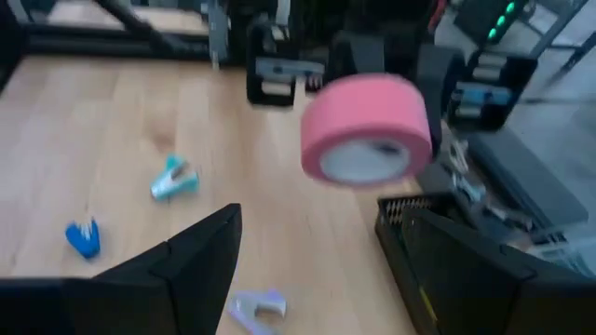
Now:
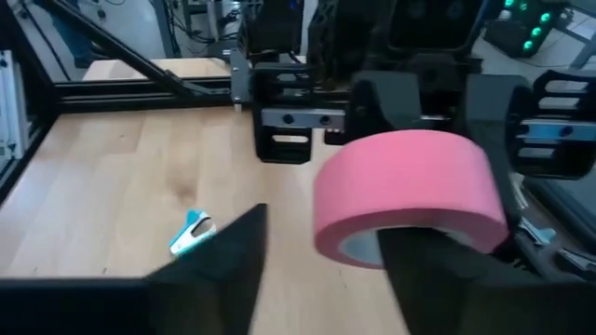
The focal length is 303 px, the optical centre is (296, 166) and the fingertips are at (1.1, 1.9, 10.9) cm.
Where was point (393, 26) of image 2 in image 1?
[368, 0]
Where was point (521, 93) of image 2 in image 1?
[457, 60]
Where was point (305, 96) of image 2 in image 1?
[292, 51]
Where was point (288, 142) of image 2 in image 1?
[274, 90]
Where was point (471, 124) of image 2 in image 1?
[420, 80]
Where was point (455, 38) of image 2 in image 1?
[415, 14]
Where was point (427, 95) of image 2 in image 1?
[391, 57]
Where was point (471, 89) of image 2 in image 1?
[422, 55]
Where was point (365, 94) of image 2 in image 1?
[343, 50]
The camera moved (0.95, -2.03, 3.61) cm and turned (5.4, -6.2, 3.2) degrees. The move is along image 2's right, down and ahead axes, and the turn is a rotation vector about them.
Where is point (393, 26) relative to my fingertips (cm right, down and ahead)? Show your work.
Match in image 1: (368, 0)
Lens distortion: small
Without the rotation = (368, 0) rotated by (-5.4, 6.2, -3.2) degrees = (391, 27)
Disparity in x = 391 - 393 = -2 px, too small to triangulate
Depth ≈ 16.3 cm
Right of the camera = (x - centre x) · depth / focal length = (393 - 296) · 16.3 / 303 = 5.2 cm
Down from the camera = (y - centre y) · depth / focal length = (26 - 166) · 16.3 / 303 = -7.5 cm
Offset = (right, down, depth) - fingertips = (5.2, -7.5, 16.3) - (1.1, 1.9, 10.9) = (4.1, -9.4, 5.4) cm
Between the fingers? no
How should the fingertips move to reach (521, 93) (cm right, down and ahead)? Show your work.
Match in image 1: (457, 60)
Lens distortion: small
Without the rotation = (457, 60) rotated by (-5.4, 6.2, -3.2) degrees = (490, 75)
Disparity in x = 490 - 521 = -31 px
Pixels from centre = 490 - 296 = 194 px
Depth = (focal length · move right - pixels from centre · move ahead) / disparity = (303 · 0.95 - 194 · 3.61) / (-31) = (287.85 - 700.34) / (-31) = -412.49 / (-31) = 13.3 cm
Right of the camera = (x - centre x) · depth / focal length = (521 - 296) · 13.3 / 303 = 9.9 cm
Down from the camera = (y - centre y) · depth / focal length = (93 - 166) · 13.3 / 303 = -3.2 cm
Offset = (right, down, depth) - fingertips = (9.9, -3.2, 13.3) - (1.1, 1.9, 10.9) = (8.8, -5.1, 2.4) cm
Between the fingers? no
